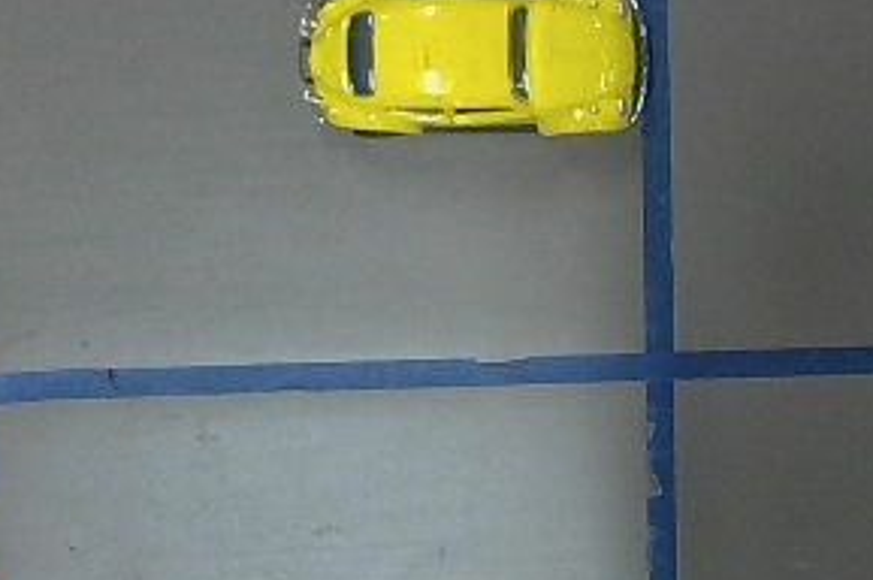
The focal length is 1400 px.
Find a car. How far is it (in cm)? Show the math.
Location: (397, 61)
Edge pixels: (300, 58), (647, 58)
Size in the image = 647 - 300 = 347 px
True size ≈ 11.6 cm
Distance from the camera = focal length * true size / size in the image = 1400 * 11.6 / 347 = 46.8 cm
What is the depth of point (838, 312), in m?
0.493
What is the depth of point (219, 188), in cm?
48.1
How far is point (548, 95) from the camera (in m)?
0.456
